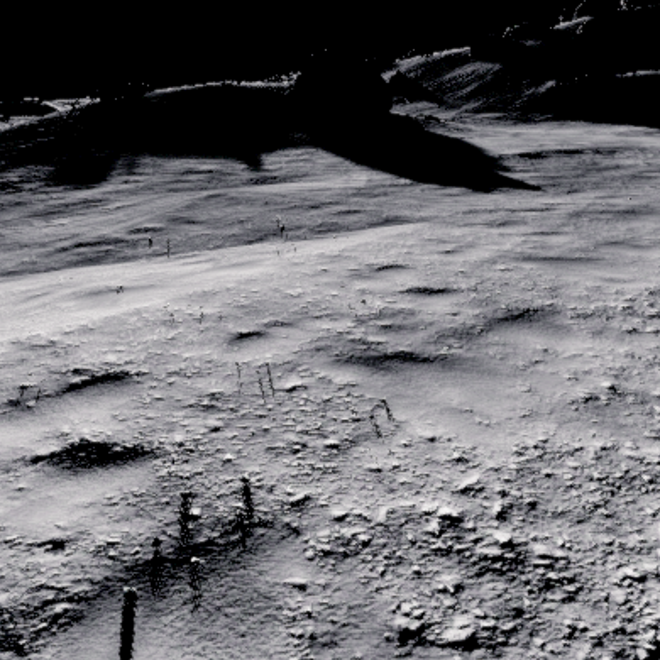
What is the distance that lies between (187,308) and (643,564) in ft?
15.0

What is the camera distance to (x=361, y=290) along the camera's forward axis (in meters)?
6.27

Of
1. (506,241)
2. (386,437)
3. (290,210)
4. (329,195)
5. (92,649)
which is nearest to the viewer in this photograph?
(92,649)

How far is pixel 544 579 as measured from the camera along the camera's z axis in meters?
2.30

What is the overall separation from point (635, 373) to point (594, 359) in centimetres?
34

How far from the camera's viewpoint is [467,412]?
3.74m

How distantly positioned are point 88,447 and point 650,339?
4.72m

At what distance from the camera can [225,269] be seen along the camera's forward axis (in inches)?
296

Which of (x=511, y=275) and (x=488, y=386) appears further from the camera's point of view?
(x=511, y=275)

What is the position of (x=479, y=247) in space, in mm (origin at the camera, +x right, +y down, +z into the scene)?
(2280, -1216, 8267)

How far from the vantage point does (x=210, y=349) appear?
4712 millimetres

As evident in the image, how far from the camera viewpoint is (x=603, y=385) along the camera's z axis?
407 centimetres

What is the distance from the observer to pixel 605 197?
1232 cm

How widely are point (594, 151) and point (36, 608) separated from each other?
869 inches

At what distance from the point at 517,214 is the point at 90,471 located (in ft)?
32.1

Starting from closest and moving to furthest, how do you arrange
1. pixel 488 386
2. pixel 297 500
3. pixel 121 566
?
pixel 121 566 < pixel 297 500 < pixel 488 386

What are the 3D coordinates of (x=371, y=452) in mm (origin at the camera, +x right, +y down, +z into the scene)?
(256, 755, 3246)

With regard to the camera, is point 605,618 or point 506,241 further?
point 506,241

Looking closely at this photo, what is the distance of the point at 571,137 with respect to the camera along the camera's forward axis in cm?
2613

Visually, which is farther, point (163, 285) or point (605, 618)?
point (163, 285)

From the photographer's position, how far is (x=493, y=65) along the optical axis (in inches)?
2916

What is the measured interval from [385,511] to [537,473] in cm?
99

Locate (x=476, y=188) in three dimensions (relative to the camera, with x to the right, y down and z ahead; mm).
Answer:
(3852, -3647, 14400)
